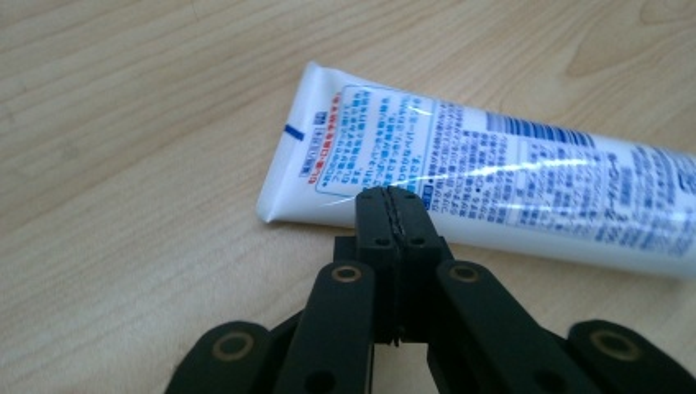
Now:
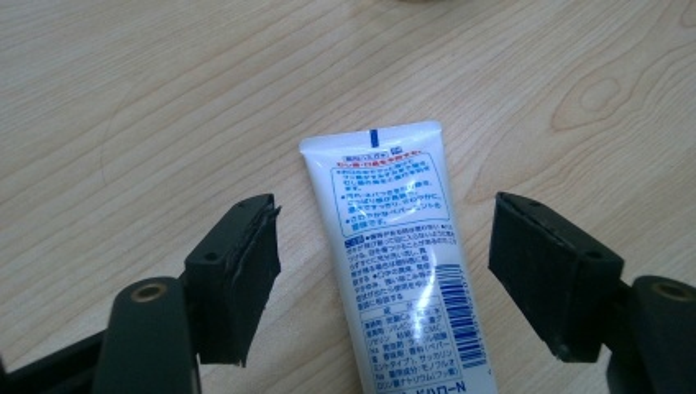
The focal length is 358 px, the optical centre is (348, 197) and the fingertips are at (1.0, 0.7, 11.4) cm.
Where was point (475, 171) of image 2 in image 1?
[573, 50]
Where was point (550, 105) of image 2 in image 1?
[637, 3]
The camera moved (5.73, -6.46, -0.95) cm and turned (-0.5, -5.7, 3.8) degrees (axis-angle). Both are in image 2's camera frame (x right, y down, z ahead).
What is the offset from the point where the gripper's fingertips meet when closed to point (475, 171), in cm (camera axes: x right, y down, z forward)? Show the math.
In image 1: (573, 50)
Lens distortion: small
Without the rotation = (573, 50) rotated by (0.5, 5.7, -3.8) degrees = (616, 19)
Shift in y = 19 − 171 = -152 px
Pixels from centre = 19 − 197 = -178 px
Depth = (focal length × move down − pixels from centre × move ahead) / shift = (358 × (-6.46) − (-178) × (-0.95)) / (-152) = (-2312.68 − 169.1) / (-152) = -2481.78 / (-152) = 16.3 cm
Right of the camera = (x − centre x) × depth / focal length = (475 − 348) × 16.3 / 358 = 5.8 cm
Down from the camera = (y − centre y) × depth / focal length = (171 − 197) × 16.3 / 358 = -1.2 cm
From the fingertips = (right, down, depth) − fingertips = (5.8, -1.2, 16.3) − (1.0, 0.7, 11.4) = (4.8, -1.9, 4.9) cm
Between the fingers? no
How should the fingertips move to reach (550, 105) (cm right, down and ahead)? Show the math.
In image 1: (637, 3)
Lens distortion: small
Without the rotation = (637, 3) rotated by (0.5, 5.7, -3.8) degrees = (687, -41)
Shift in y = -41 − 105 = -146 px
Pixels from centre = -41 − 197 = -238 px
Depth = (focal length × move down − pixels from centre × move ahead) / shift = (358 × (-6.46) − (-238) × (-0.95)) / (-146) = (-2312.68 − 226.1) / (-146) = -2538.78 / (-146) = 17.4 cm
Right of the camera = (x − centre x) × depth / focal length = (550 − 348) × 17.4 / 358 = 9.8 cm
Down from the camera = (y − centre y) × depth / focal length = (105 − 197) × 17.4 / 358 = -4.5 cm
From the fingertips = (right, down, depth) − fingertips = (9.8, -4.5, 17.4) − (1.0, 0.7, 11.4) = (8.8, -5.2, 6.0) cm
Between the fingers? no
